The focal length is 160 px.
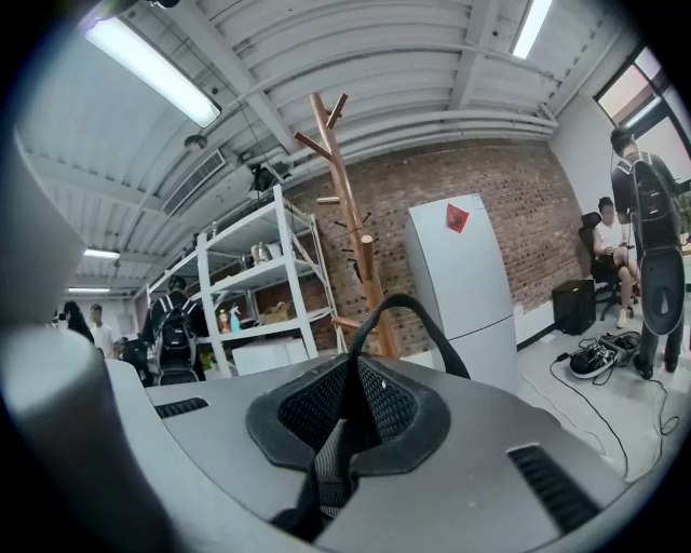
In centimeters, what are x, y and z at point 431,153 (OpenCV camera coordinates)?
(93.5, -141.0, 151.6)

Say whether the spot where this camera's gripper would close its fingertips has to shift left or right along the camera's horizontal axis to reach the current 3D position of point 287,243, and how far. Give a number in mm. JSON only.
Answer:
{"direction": "left", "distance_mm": 405}

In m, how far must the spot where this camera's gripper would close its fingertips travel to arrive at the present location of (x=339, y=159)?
0.387

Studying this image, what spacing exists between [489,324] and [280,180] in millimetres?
2283

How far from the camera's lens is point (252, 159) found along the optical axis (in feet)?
4.579

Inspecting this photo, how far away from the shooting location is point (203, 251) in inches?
48.80

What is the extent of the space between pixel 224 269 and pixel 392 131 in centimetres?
259.5

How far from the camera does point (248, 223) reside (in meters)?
1.135

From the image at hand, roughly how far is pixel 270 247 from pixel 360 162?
138.9cm

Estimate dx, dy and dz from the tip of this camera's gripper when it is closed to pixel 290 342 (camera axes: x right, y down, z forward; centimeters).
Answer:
(-46.7, 48.4, 108.9)

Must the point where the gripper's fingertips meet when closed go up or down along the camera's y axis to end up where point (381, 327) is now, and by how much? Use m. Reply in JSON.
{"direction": "down", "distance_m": 0.047}

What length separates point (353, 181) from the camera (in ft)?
5.495

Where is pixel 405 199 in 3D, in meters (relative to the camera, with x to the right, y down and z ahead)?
(0.569, -0.792, 1.557)

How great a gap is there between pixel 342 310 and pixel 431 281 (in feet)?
3.204

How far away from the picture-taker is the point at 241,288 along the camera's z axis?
154.1 centimetres

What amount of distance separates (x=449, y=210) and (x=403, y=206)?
73.9cm

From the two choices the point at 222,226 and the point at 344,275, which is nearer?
the point at 344,275

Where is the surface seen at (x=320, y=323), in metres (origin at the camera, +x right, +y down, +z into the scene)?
(-0.324, 0.511, 1.670)

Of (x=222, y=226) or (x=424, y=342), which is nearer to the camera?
(x=424, y=342)

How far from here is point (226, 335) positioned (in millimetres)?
1116

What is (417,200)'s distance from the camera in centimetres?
153.3

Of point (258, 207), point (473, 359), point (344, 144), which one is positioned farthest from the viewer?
point (258, 207)

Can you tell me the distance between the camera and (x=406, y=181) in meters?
1.560

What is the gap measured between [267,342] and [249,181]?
1697 millimetres

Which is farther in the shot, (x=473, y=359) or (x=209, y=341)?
(x=209, y=341)

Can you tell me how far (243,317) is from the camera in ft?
4.031

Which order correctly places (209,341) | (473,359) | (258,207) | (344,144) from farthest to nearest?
(258,207) > (344,144) > (209,341) > (473,359)
